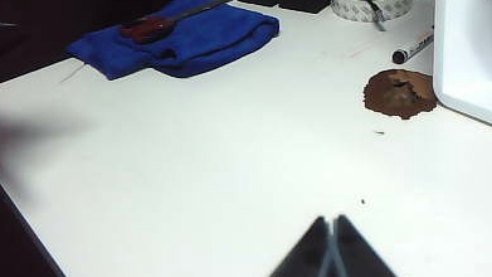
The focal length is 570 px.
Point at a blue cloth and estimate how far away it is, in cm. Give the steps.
Pixel: (217, 37)
Opposite edges: (89, 63), (278, 26)
Apparent span = sqrt((278 - 89)^2 + (63 - 26)^2) = 193 px
Physical span ≈ 24.3 cm
Depth = focal length * physical span / apparent span = 570 * 24.3 / 193 = 71.8 cm
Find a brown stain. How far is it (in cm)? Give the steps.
Pixel: (402, 93)
Opposite edges: (364, 94), (433, 94)
Apparent span = 433 - 364 = 69 px
Physical span ≈ 7.3 cm
Depth = focal length * physical span / apparent span = 570 * 7.3 / 69 = 60.3 cm
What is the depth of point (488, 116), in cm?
53.9
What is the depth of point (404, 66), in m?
0.666
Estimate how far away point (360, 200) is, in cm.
46.3
